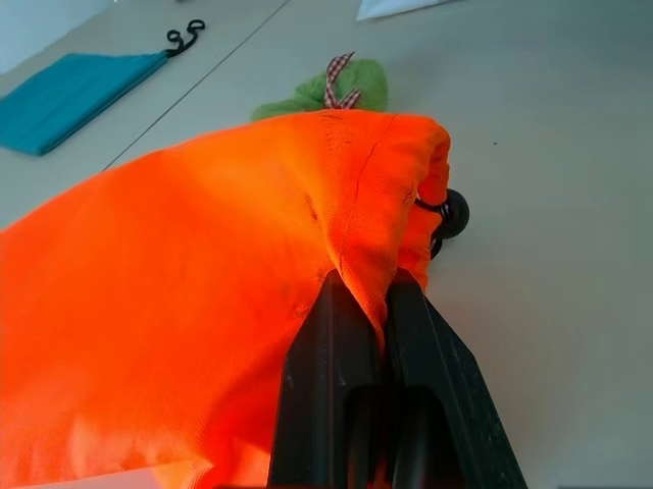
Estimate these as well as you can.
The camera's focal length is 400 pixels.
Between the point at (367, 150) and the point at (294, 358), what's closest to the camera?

The point at (294, 358)

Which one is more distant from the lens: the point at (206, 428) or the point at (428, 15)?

The point at (428, 15)

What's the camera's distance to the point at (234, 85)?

304 mm

